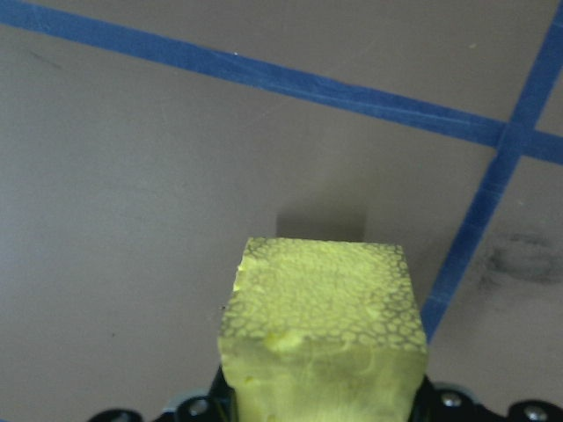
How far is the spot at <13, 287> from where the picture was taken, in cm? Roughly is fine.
Roughly 21 cm from the viewpoint.

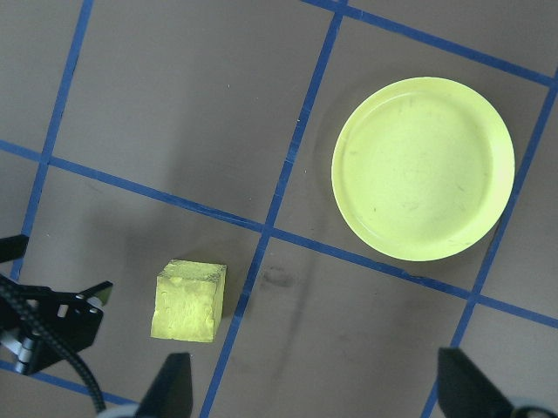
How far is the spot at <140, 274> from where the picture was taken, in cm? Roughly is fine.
Roughly 43 cm from the viewpoint.

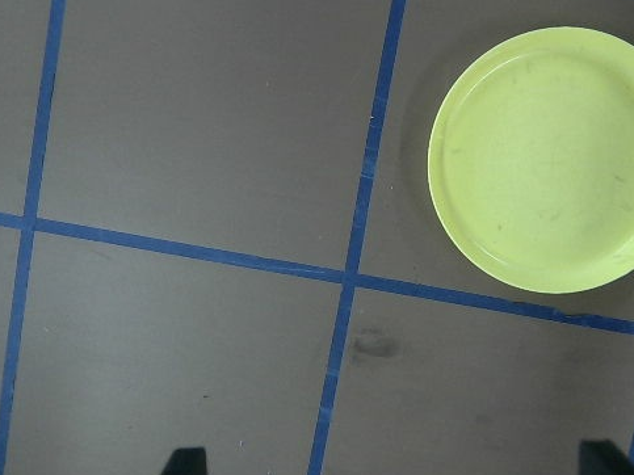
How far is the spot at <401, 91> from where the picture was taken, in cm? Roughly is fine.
Roughly 43 cm from the viewpoint.

